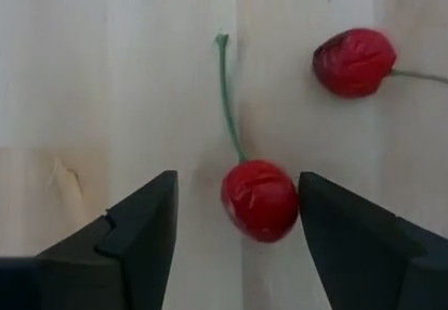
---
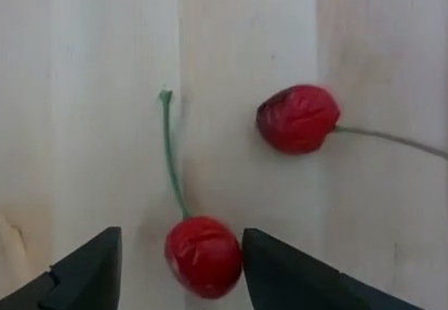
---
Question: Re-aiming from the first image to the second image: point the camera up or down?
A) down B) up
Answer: B

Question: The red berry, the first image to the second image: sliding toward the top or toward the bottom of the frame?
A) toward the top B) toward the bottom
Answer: B

